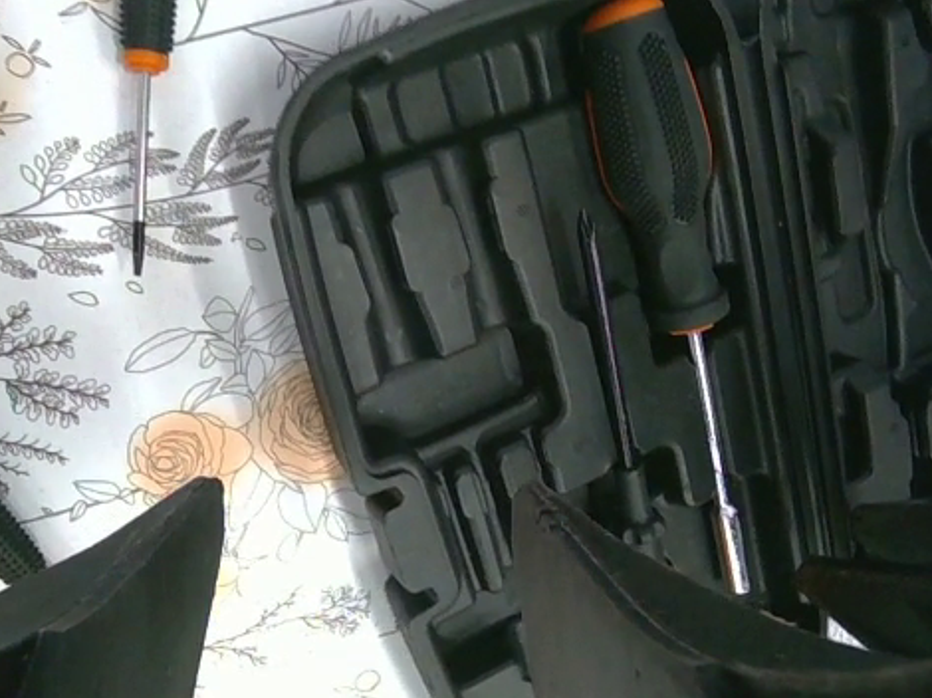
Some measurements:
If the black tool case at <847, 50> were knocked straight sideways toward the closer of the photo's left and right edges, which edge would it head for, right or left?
right

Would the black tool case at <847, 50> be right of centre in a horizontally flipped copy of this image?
no

